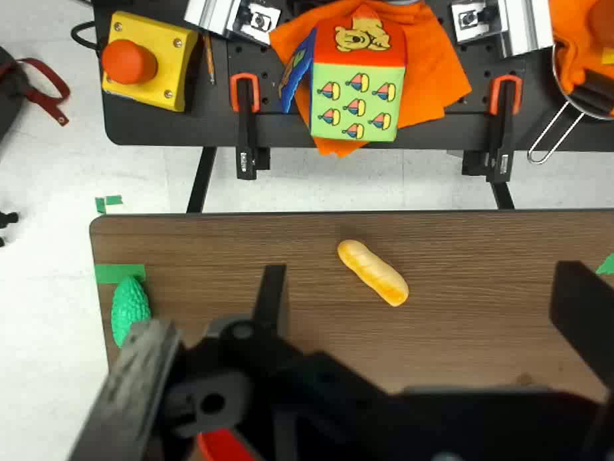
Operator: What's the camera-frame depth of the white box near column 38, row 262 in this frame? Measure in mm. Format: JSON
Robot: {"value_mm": null}
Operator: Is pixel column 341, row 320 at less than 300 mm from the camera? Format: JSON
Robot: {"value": false}
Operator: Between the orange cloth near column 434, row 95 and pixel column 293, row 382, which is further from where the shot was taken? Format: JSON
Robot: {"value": "orange cloth near column 434, row 95"}
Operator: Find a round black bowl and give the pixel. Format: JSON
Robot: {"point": null}
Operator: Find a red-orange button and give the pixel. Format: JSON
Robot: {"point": [129, 62]}
